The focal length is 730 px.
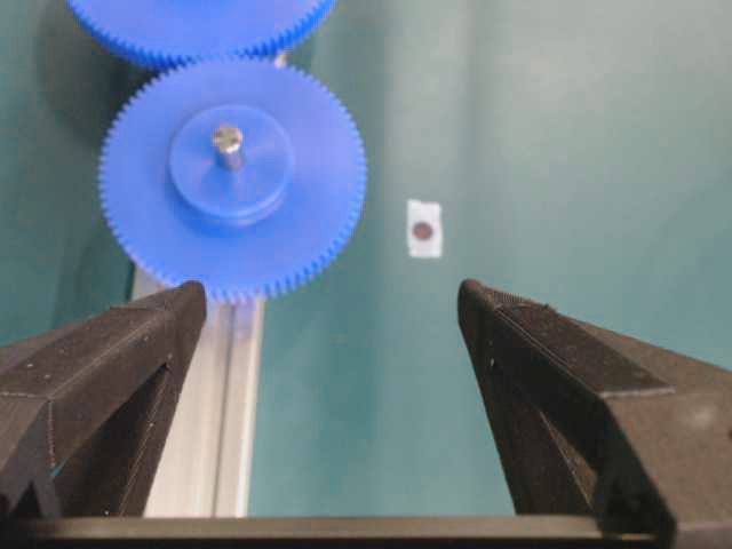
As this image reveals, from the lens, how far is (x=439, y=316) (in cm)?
36.6

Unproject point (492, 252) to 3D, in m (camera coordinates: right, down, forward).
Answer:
(0.073, -0.009, 0.380)

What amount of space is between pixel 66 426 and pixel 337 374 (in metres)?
0.254

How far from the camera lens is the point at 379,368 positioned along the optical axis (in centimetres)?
35.5

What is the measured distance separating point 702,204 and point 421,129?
0.522 ft

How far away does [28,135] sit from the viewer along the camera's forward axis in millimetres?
392

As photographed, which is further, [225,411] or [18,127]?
[18,127]

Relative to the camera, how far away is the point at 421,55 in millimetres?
422

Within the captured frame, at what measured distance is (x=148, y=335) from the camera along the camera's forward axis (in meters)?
0.132

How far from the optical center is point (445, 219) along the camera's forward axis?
0.385 m

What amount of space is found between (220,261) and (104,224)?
91mm

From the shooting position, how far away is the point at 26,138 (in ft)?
1.282

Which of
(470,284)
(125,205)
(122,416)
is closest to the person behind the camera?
(122,416)

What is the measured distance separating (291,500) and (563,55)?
0.294m

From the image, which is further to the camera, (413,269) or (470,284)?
(413,269)

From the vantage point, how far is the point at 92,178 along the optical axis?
15.12 inches

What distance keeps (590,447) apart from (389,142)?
0.318 metres

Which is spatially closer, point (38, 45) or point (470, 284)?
point (470, 284)

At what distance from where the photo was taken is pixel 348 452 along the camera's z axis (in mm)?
339

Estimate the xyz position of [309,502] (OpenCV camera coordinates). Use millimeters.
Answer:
(-20, 106, 331)

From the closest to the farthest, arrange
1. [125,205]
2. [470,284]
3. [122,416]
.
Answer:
1. [122,416]
2. [470,284]
3. [125,205]

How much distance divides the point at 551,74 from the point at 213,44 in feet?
0.644

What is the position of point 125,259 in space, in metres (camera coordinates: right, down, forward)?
(-0.115, -0.005, 0.367)
